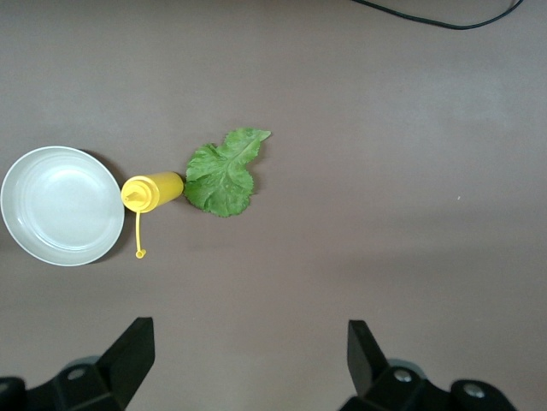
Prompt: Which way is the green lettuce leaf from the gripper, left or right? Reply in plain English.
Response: Left.

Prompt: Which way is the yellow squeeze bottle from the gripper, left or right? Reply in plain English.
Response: Left.

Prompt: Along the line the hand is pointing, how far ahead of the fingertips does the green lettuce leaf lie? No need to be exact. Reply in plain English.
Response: 15 inches forward.

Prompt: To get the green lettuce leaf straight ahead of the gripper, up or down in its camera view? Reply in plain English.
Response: Direction: up.

